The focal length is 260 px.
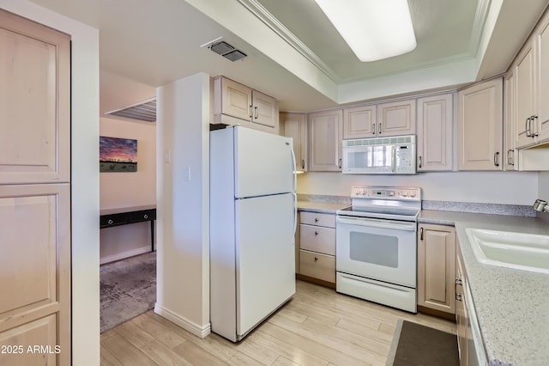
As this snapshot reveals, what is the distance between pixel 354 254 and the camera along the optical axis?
2818mm

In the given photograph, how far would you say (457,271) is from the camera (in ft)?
6.09

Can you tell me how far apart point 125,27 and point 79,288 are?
59.6 inches

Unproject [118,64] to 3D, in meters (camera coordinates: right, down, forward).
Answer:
(-1.18, -0.90, 1.94)

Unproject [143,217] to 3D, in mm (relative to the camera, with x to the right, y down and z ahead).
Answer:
(-2029, 539, 3982)

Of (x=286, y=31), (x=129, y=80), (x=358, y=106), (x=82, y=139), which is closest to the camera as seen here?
(x=82, y=139)

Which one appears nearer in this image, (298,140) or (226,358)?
(226,358)

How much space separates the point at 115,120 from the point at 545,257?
16.4 ft

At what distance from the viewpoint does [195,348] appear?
2.03 meters

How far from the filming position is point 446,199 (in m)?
2.88

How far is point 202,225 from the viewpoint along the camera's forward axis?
2164mm

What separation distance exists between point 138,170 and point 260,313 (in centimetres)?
336

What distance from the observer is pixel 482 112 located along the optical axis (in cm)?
237

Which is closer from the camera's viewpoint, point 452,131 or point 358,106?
point 452,131

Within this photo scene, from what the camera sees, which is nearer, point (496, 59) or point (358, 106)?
point (496, 59)

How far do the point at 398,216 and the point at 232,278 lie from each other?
1.69 meters

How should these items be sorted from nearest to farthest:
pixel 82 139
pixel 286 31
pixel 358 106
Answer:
pixel 82 139
pixel 286 31
pixel 358 106

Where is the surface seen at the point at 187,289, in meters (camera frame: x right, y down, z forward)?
(-0.77, 0.94, 2.28)

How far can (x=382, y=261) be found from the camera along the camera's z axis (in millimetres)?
2650

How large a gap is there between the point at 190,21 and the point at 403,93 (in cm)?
226

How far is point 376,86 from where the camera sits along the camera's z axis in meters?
2.88

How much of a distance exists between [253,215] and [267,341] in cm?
103

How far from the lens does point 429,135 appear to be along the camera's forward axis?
2746mm
